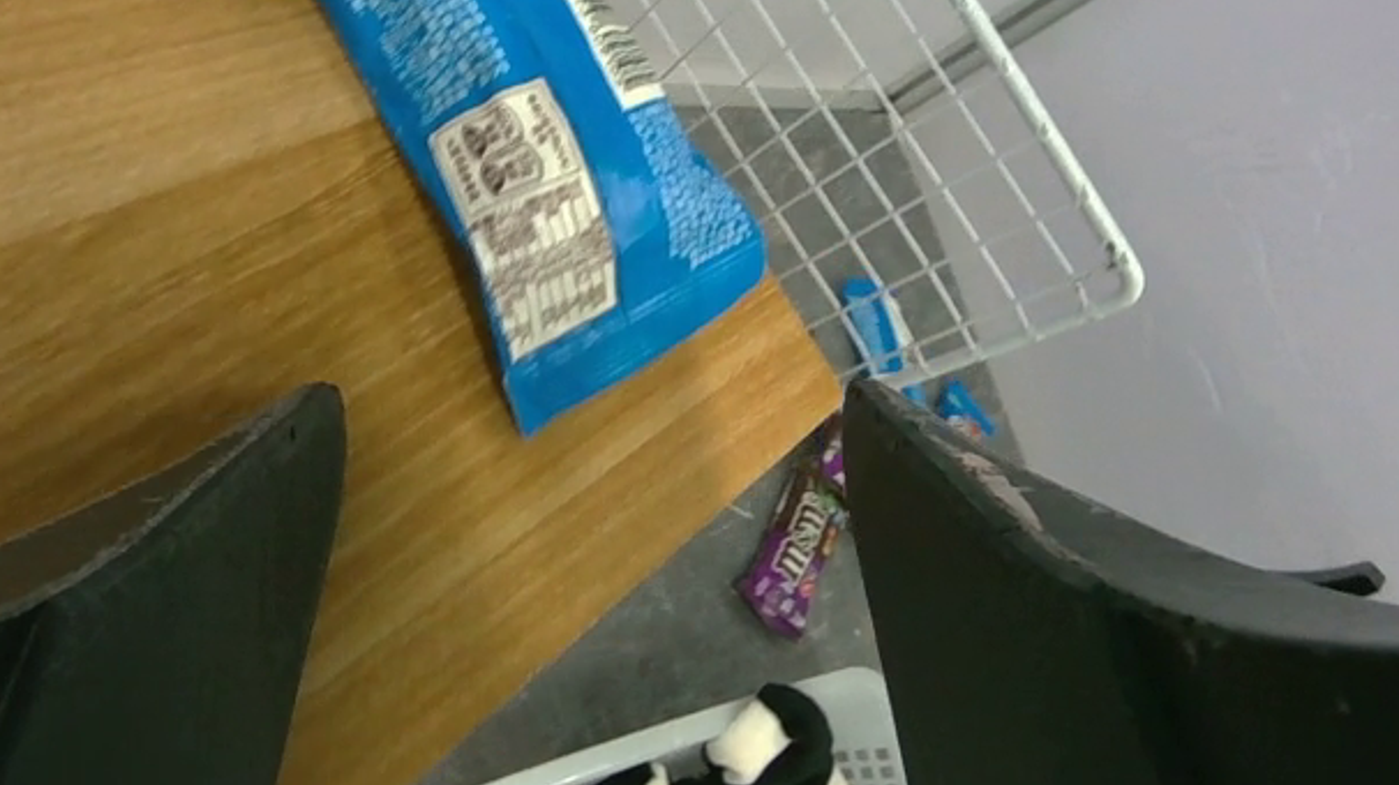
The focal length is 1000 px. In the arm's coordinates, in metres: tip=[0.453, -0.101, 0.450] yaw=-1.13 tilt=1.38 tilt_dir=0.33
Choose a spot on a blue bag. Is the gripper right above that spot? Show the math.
Blue bag: pixel (587, 236)
Where the gripper would land: (508, 443)
Offset right in the picture ≈ 0.006 m
Offset up in the picture ≈ 0.033 m
Picture right, in the arm's axes = (cos(yaw), sin(yaw)) = (cos(-1.13), sin(-1.13)) = (0.427, -0.904)
Picture up, in the arm's axes = (-sin(yaw), cos(yaw)) = (0.904, 0.427)
Move = offset right × picture right + offset up × picture up = 0.006 × (0.427, -0.904) + 0.033 × (0.904, 0.427) = (0.032, 0.009) m
Target = tip + move = (0.453, -0.101) + (0.032, 0.009) = (0.485, -0.092) m
Length of the move = √(0.032² + 0.009²) = 0.033 m
Lined up (within 0.02 m)? 0.033 ≥ 0.02, so no
